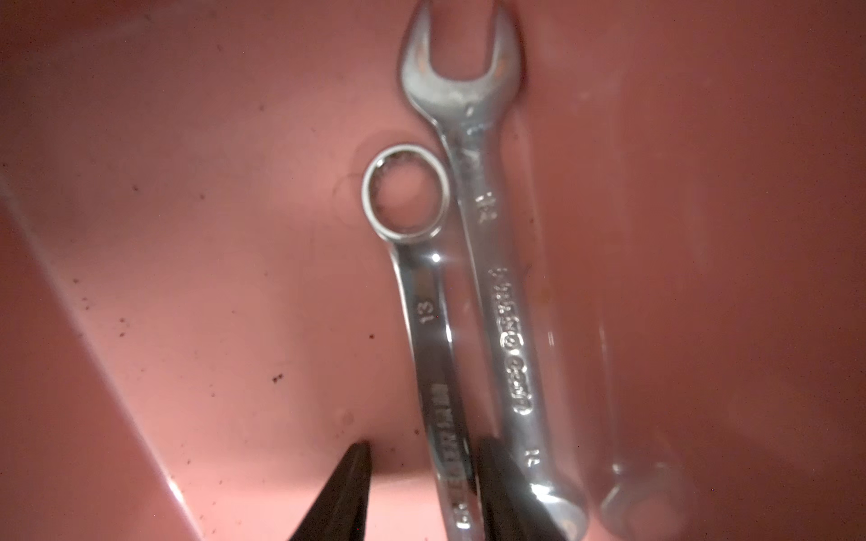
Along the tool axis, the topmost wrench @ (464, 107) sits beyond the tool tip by 1.6 cm.
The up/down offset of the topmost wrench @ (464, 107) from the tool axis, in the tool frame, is 8.8 cm up.
